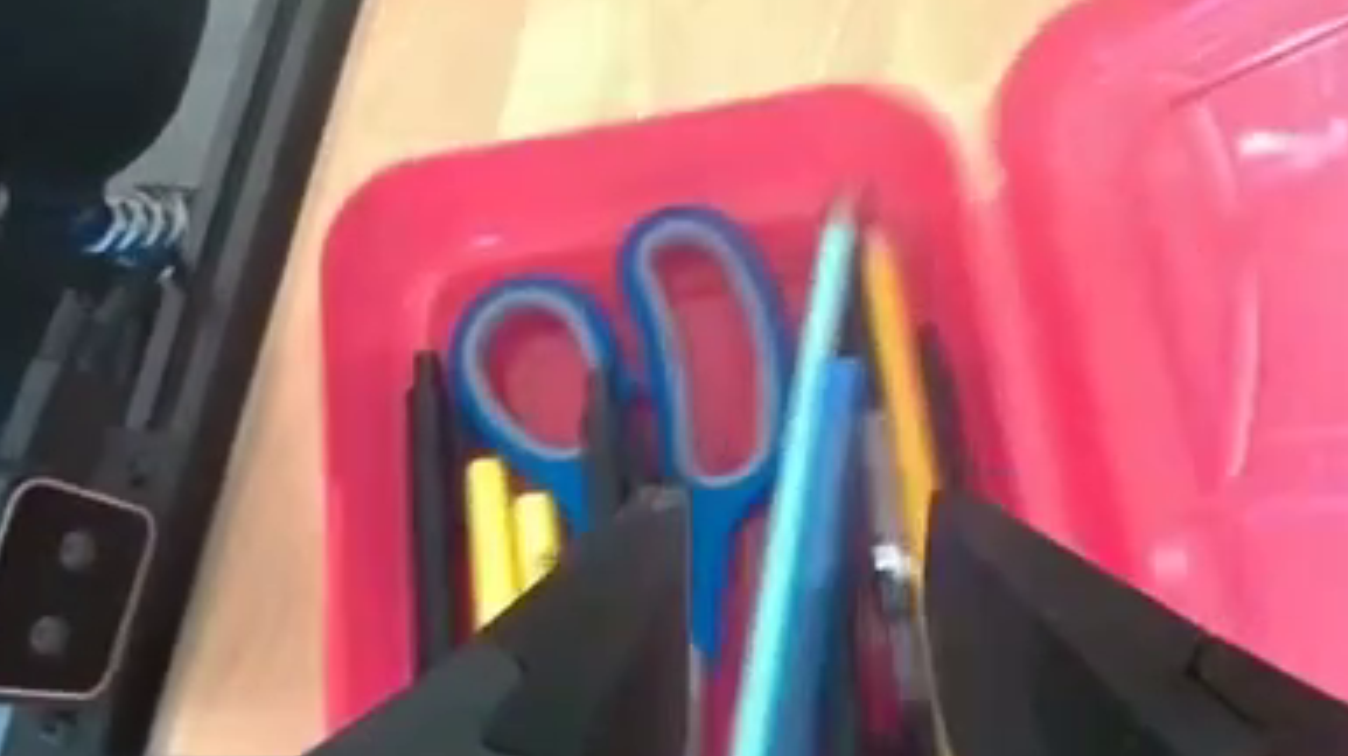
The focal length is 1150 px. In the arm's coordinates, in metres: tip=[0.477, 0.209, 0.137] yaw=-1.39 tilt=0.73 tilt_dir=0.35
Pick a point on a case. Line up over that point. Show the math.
Case: at (621, 204)
Going straight down, the gripper lands at: (841, 692)
Gap right in the picture ≈ -0.046 m
Gap up in the picture ≈ 0.110 m
Picture right, in the arm's axes = (cos(yaw), sin(yaw)) = (cos(-1.39), sin(-1.39)) = (0.180, -0.984)
Picture up, in the arm's axes = (-sin(yaw), cos(yaw)) = (0.984, 0.180)
Move = gap right × picture right + gap up × picture up = -0.046 × (0.180, -0.984) + 0.110 × (0.984, 0.180) = (0.100, 0.065) m
Target = tip + move = (0.477, 0.209) + (0.100, 0.065) = (0.577, 0.274) m
Length of the move = √(0.100² + 0.065²) = 0.119 m
Already lined up (within 0.02 m)? 0.119 ≥ 0.02, so no
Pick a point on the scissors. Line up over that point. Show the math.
Scissors: at (603, 358)
Going straight down, the gripper lands at: (841, 692)
Gap right in the picture ≈ -0.049 m
Gap up in the picture ≈ 0.071 m
Picture right, in the arm's axes = (cos(yaw), sin(yaw)) = (cos(-1.39), sin(-1.39)) = (0.180, -0.984)
Picture up, in the arm's axes = (-sin(yaw), cos(yaw)) = (0.984, 0.180)
Move = gap right × picture right + gap up × picture up = -0.049 × (0.180, -0.984) + 0.071 × (0.984, 0.180) = (0.061, 0.061) m
Target = tip + move = (0.477, 0.209) + (0.061, 0.061) = (0.538, 0.270) m
Length of the move = √(0.061² + 0.061²) = 0.086 m
Already lined up (within 0.02 m)? 0.086 ≥ 0.02, so no
